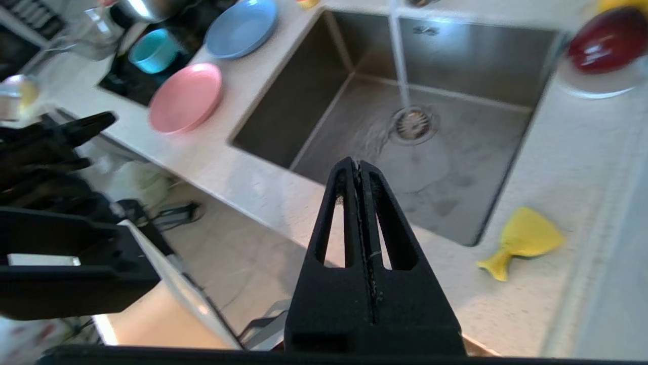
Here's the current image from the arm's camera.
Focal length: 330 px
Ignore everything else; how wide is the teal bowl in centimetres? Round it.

12 centimeters

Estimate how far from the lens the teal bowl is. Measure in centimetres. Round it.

93 centimeters

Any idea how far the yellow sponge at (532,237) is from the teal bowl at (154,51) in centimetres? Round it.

102 centimeters

